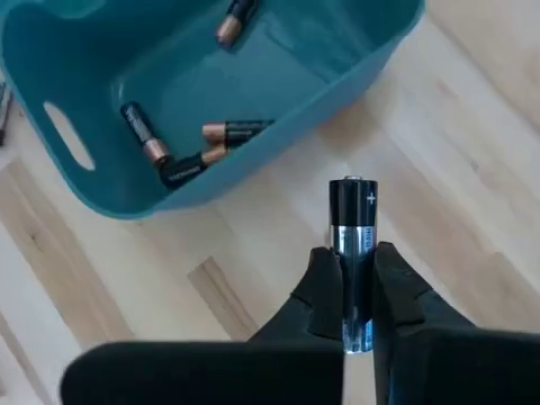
the spot at column 129, row 251 distance to camera: 26.5 cm.
the spot at column 467, row 54 distance to camera: 23.9 cm.
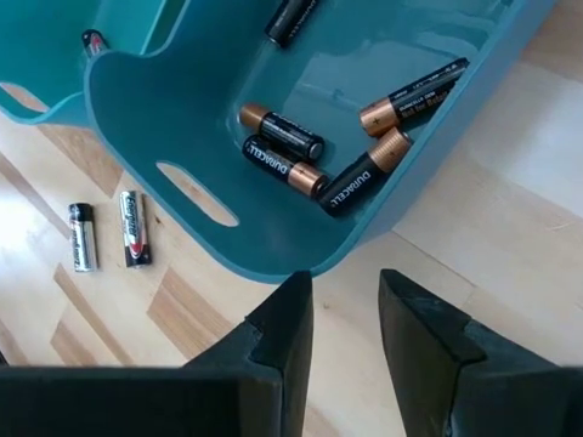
the spot at column 456, row 225 distance to camera: 16.8 cm.
the spot at column 158, row 318 distance to camera: 25.6 cm.
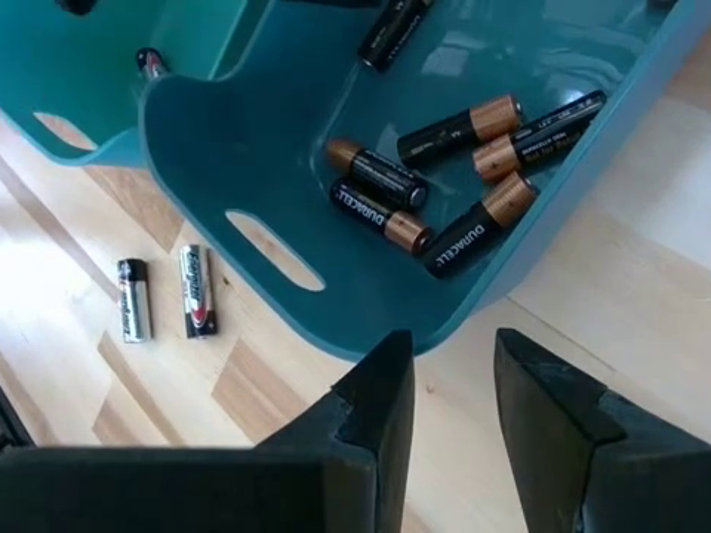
the spot at column 222, row 397 distance to camera: 26.2 cm.
the spot at column 565, row 421 distance to camera: 6.4 cm.
